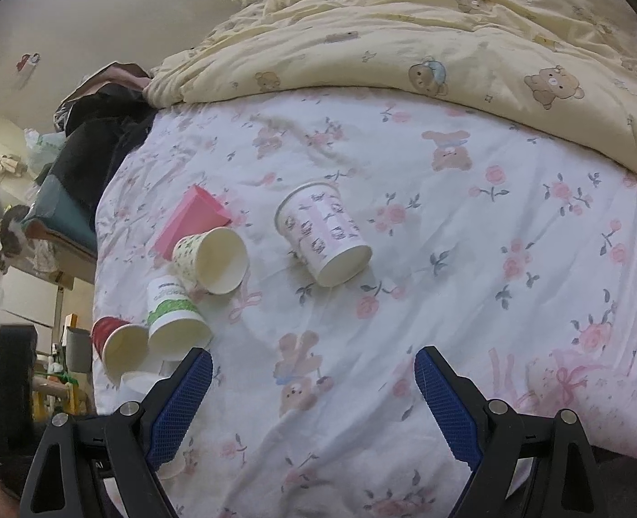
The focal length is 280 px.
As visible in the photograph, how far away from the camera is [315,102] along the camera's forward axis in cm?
37.3

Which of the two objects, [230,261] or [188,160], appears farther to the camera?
[188,160]

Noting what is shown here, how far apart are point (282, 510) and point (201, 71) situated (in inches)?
31.94

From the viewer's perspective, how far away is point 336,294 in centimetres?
25.3

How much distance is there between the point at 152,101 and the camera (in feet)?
2.467

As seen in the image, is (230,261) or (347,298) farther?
(230,261)

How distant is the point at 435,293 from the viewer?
21.0 cm

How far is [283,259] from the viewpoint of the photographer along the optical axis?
0.958 ft

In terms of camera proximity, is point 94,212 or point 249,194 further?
point 94,212

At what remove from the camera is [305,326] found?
25.0 cm

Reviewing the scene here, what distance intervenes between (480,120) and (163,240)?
0.412 meters

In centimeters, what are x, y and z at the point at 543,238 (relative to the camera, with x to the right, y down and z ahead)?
(18.5, -2.0, 17.4)

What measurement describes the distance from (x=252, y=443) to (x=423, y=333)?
18.3 cm

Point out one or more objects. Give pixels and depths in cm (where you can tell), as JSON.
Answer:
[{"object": "yellow duvet", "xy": [461, 41]}, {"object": "pink box", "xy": [191, 220], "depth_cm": 31.5}, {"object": "floral sheet", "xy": [415, 290], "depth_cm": 22.0}]

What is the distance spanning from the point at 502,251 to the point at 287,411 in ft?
0.731

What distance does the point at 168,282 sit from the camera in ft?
0.942

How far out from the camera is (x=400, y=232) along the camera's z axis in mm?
247

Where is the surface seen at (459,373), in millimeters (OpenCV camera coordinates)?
(101, 80, 169)
